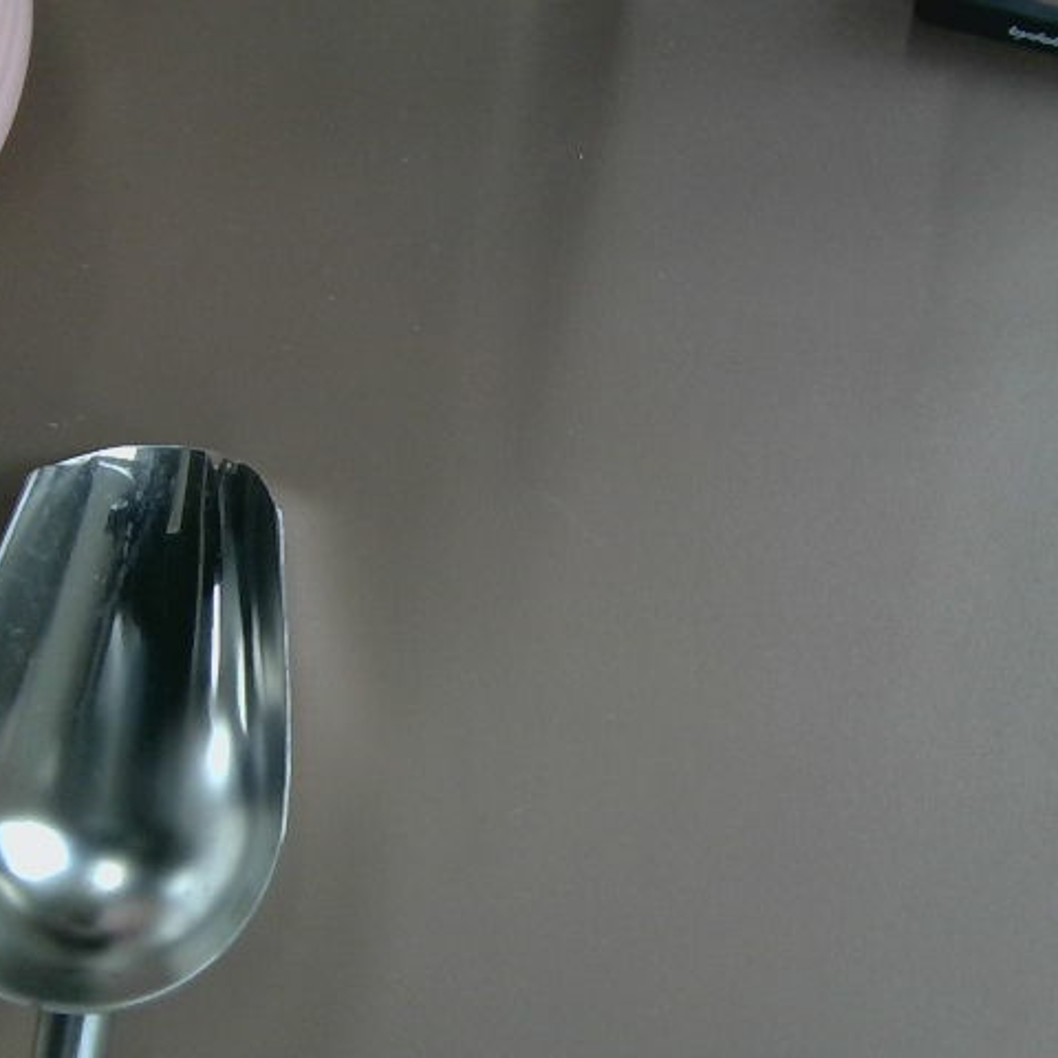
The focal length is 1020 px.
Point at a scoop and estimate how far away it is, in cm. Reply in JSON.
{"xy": [102, 730], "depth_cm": 27.0}
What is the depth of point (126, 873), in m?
0.270
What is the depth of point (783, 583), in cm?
30.2
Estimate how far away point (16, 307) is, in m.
0.294
